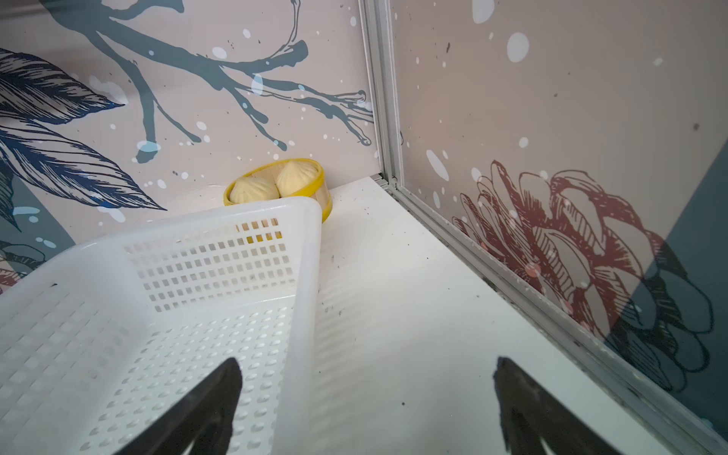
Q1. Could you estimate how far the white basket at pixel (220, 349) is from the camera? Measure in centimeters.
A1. ~25.6 centimeters

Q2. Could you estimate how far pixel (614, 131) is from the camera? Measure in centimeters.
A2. ~19.6 centimeters

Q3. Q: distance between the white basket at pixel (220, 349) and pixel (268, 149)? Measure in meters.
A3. ~0.346 meters

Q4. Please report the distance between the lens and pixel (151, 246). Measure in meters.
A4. ~0.266 meters

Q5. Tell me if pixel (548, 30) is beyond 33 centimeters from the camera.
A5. no

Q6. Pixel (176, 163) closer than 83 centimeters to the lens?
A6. yes

